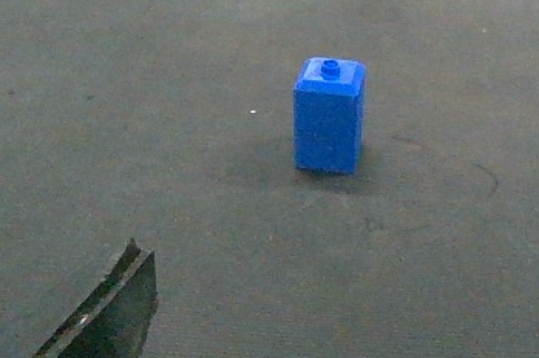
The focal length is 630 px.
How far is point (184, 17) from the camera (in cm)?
69.5
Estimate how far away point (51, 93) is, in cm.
54.0
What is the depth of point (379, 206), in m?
0.43
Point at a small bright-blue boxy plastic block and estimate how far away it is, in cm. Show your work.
Pixel: (328, 93)
Endpoints: (326, 169), (330, 58)
Size in the image = sqrt((330 - 326)**2 + (169 - 58)**2) = 111 px
Actual size ~ 8.0 cm
Distance from the camera = focal length * actual size / size in the image = 630 * 8.0 / 111 = 45.4 cm
